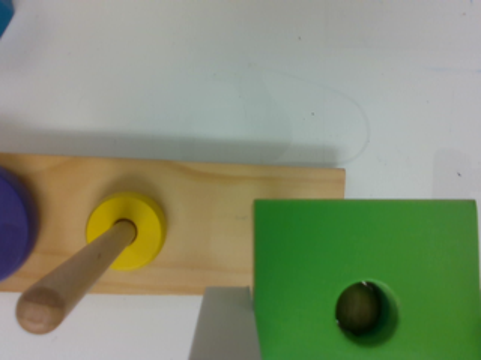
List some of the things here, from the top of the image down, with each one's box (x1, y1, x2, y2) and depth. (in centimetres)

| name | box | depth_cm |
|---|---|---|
| wooden peg board | [0, 153, 346, 294] | 29.4 |
| purple disc | [0, 168, 38, 280] | 27.0 |
| yellow ring | [86, 192, 165, 270] | 27.3 |

